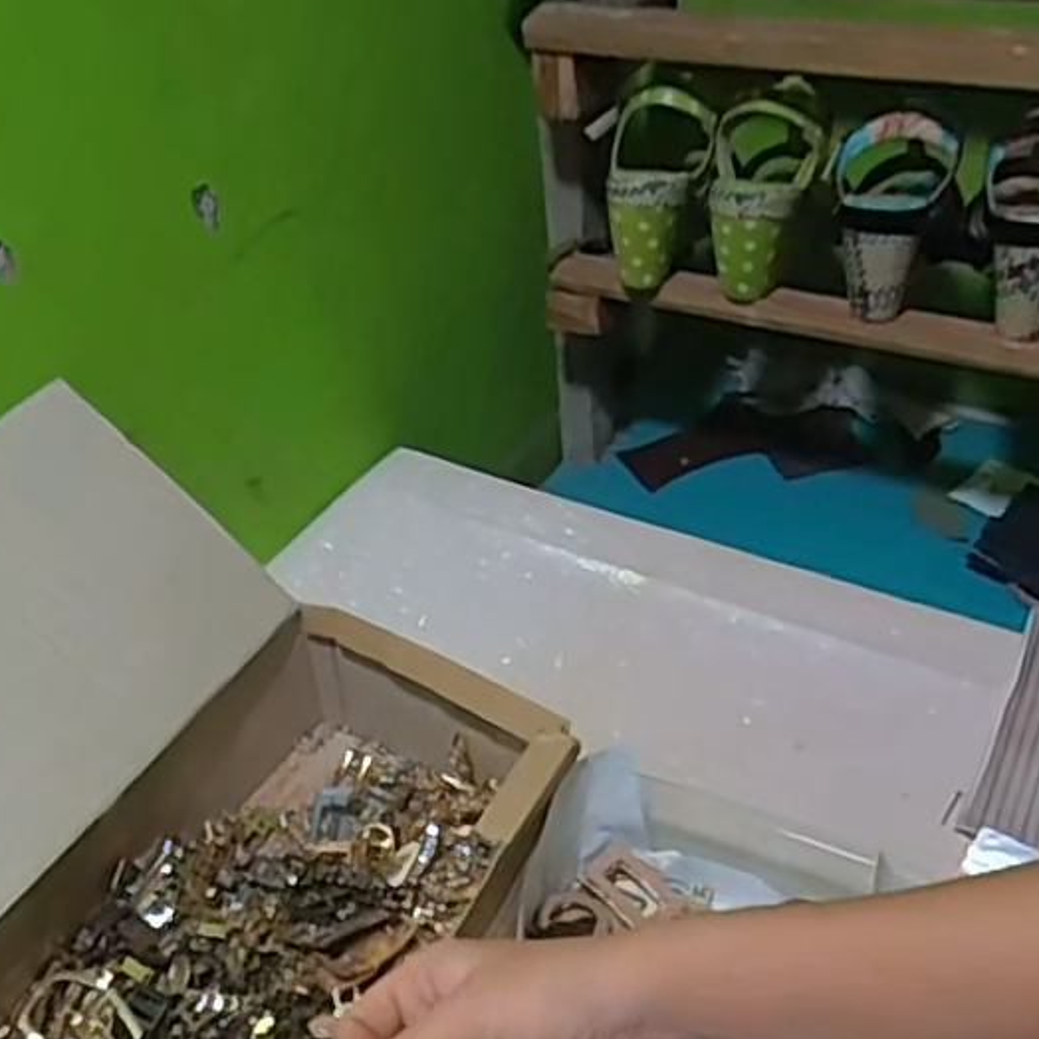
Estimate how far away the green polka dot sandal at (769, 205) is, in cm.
82.9
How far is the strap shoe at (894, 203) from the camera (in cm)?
79.1
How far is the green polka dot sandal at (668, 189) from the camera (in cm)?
85.7
